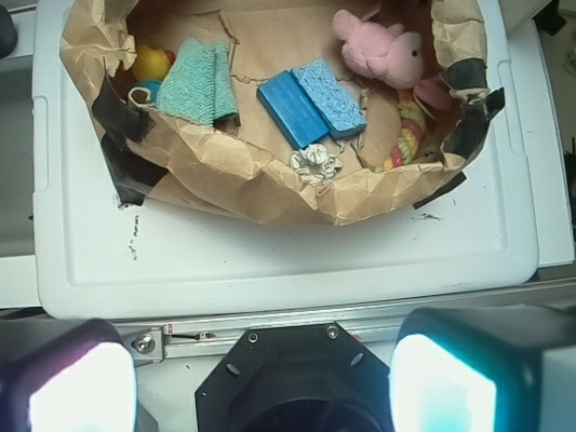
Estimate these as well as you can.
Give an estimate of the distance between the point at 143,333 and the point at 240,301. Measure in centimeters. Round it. 8 cm
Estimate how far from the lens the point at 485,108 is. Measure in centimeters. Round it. 19 cm
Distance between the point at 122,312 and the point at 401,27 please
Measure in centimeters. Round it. 32 cm
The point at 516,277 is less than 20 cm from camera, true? no
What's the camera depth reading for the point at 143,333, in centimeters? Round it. 28 cm
